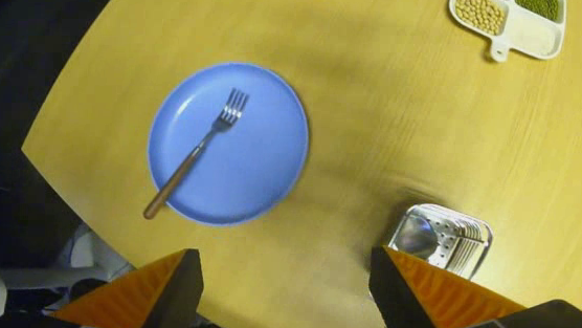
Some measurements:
Query: How far does the white divided dish @ (510, 6) lie from the point of view of this shot? [millimeters]
Result: 324
Query: Tell me how far into the scene the blue plate @ (259, 174) sits, measured from the camera. [millimeters]
Result: 388
Query: How far from the camera would you say the fork @ (198, 150) is? [millimeters]
Result: 403
